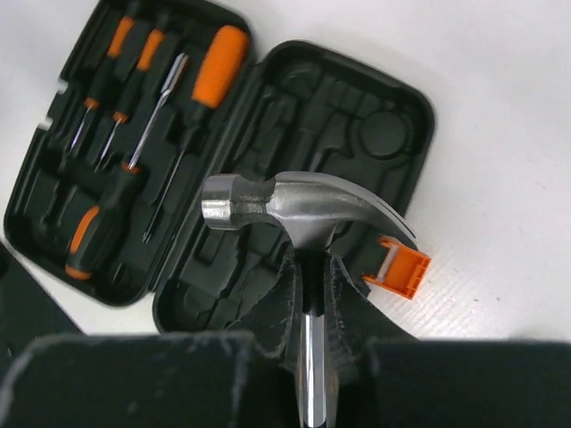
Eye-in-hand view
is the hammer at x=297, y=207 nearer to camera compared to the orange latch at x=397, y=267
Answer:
Yes.
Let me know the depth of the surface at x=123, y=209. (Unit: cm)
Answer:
The surface at x=123, y=209 sits about 32.8 cm away.
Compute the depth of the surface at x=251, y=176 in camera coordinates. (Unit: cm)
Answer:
Roughly 31.0 cm.
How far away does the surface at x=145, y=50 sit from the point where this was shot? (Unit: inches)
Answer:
The surface at x=145, y=50 sits about 13.0 in away.
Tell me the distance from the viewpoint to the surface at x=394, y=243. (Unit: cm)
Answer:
Approximately 27.5 cm.
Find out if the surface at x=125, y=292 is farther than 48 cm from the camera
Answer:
No.
